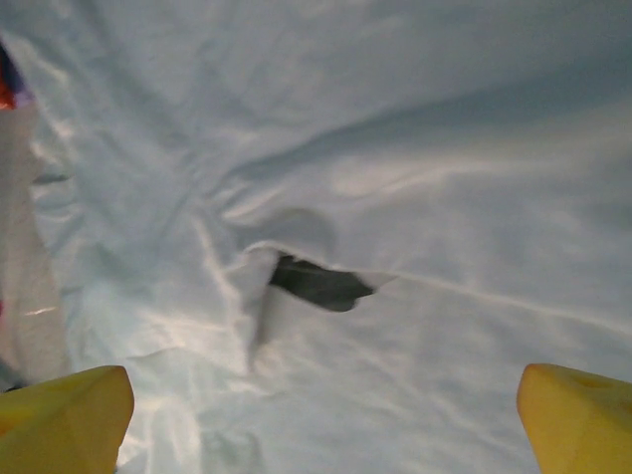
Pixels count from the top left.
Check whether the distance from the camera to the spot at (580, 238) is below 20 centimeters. yes
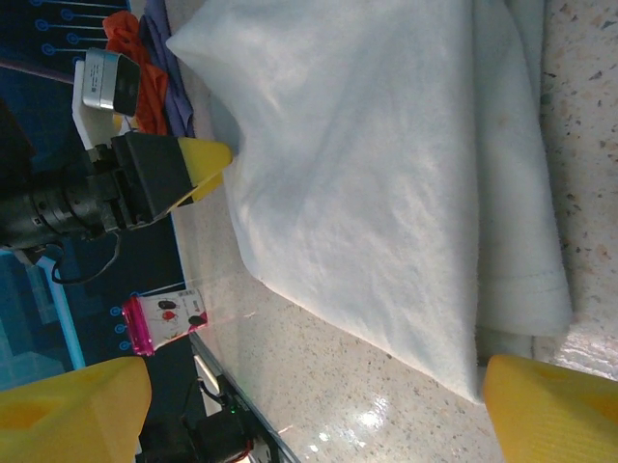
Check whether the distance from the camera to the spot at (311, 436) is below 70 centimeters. yes
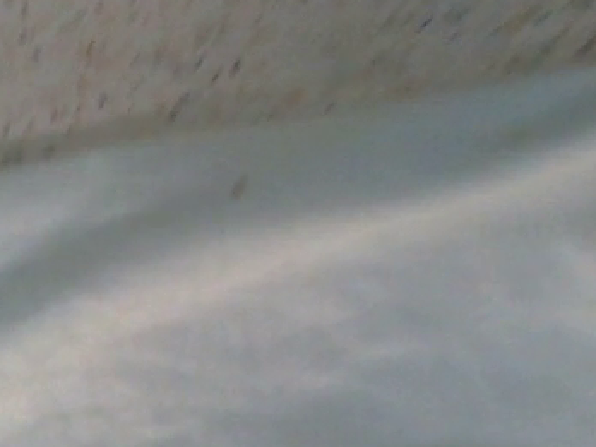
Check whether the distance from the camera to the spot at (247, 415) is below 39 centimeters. yes
